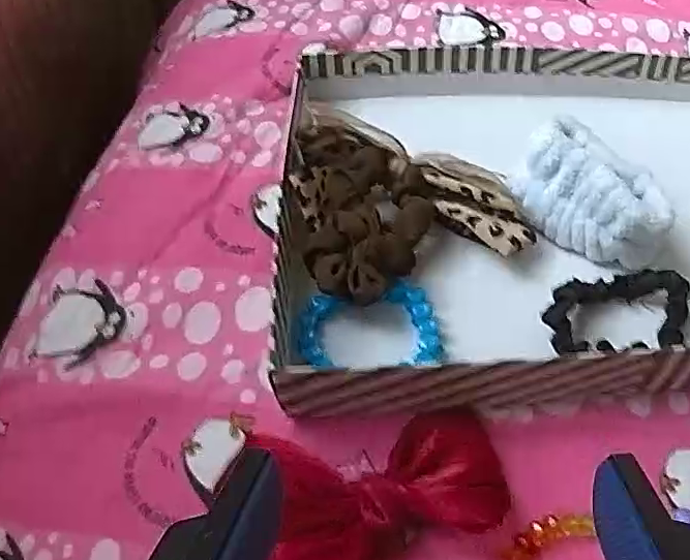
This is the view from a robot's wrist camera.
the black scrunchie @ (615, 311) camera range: 27.5cm
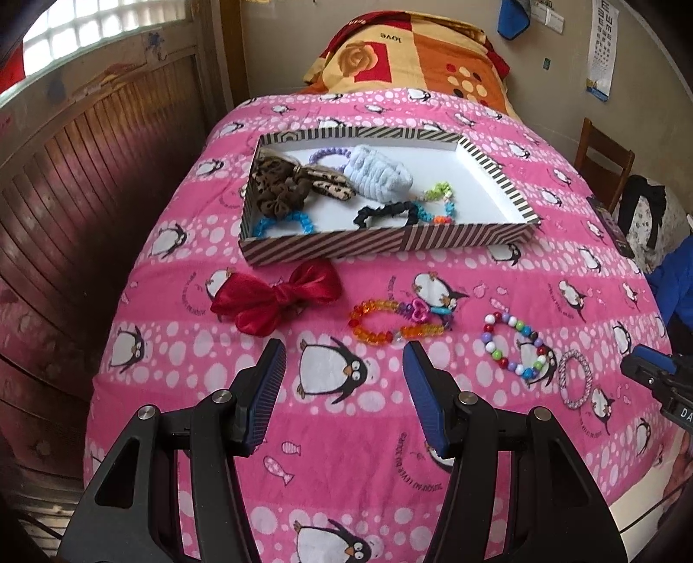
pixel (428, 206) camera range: 30.0cm
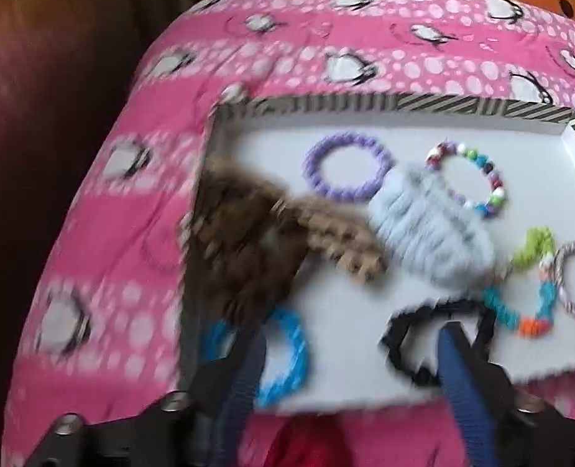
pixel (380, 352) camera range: 21.0cm
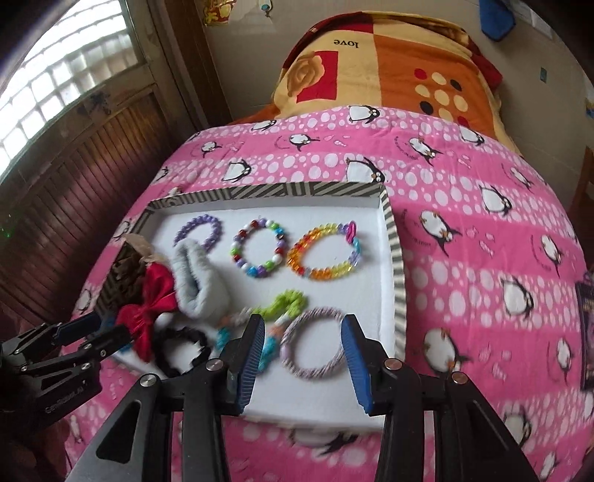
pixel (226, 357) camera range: 8.2cm
